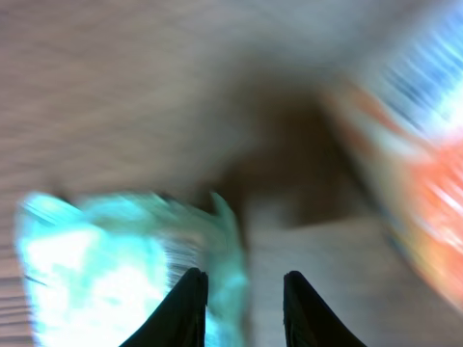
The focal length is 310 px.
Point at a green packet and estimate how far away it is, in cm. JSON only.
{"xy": [108, 250], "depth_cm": 11.7}
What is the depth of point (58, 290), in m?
0.12
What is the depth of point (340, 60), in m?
0.10
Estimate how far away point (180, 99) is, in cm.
10.7
